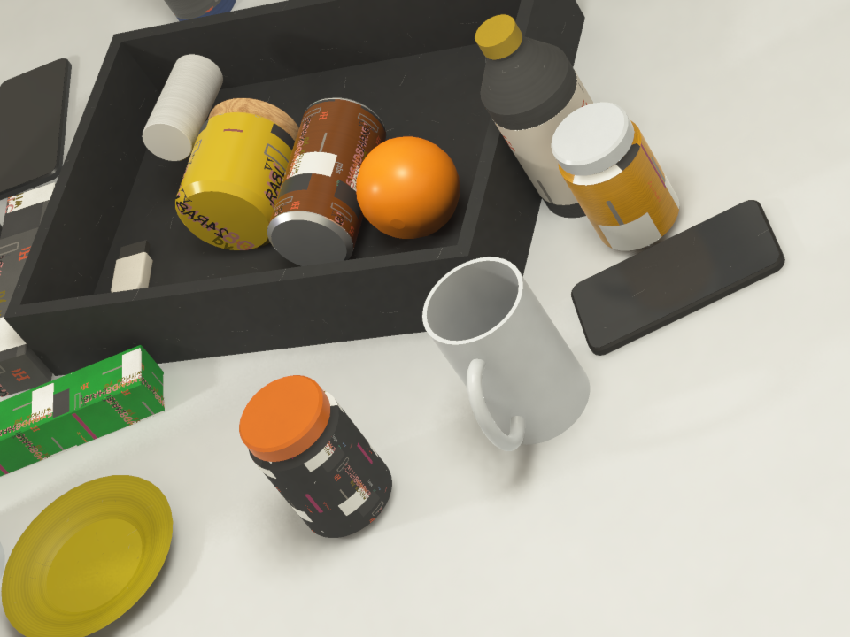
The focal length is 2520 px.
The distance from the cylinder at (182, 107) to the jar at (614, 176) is forty centimetres.
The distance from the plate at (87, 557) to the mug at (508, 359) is thirty-eight centimetres.
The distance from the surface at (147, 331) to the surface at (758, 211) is forty-seven centimetres.
